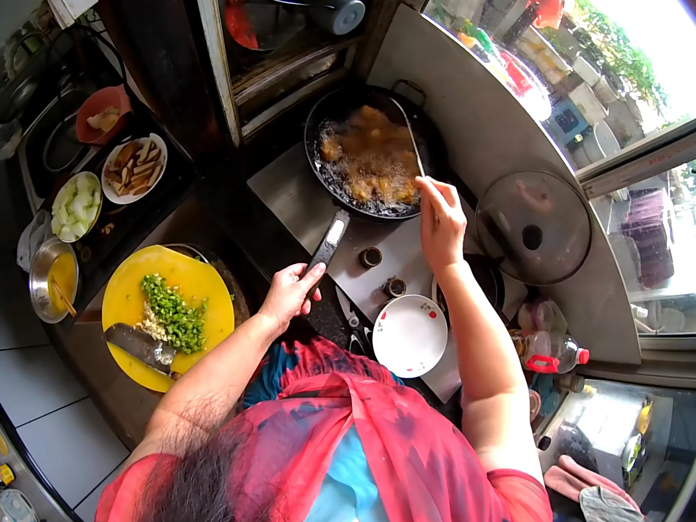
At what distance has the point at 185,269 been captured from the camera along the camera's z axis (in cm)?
60.2

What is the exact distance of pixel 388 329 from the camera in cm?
65.0

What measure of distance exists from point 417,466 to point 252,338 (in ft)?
0.88

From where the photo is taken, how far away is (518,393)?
0.963 ft

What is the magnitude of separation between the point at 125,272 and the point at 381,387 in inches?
25.20

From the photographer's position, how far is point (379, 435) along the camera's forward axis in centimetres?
22.9

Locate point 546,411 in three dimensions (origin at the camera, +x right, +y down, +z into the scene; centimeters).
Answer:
(66.3, 47.1, 68.4)

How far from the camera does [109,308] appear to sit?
52.4cm

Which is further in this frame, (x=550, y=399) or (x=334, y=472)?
(x=550, y=399)

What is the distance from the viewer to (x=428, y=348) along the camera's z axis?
67.1cm

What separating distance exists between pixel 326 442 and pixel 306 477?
0.04 metres

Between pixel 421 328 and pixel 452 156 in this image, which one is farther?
pixel 452 156

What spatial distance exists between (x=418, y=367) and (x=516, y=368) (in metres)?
0.35

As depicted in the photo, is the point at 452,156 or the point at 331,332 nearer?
the point at 331,332

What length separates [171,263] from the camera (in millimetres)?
596

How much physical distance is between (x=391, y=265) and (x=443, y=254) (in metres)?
0.32

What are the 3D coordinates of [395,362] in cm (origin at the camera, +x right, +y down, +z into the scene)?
(11.4, 23.4, 64.0)

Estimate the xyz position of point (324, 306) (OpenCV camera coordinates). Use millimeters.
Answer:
(-53, 103, 651)

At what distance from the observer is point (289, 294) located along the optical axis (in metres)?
0.41

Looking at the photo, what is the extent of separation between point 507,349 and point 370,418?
0.21 metres

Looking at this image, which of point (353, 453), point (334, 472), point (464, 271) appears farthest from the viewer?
point (464, 271)

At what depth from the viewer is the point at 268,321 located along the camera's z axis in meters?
0.38

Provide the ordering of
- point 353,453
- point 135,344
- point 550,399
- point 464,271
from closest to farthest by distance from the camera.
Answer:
point 353,453
point 464,271
point 135,344
point 550,399
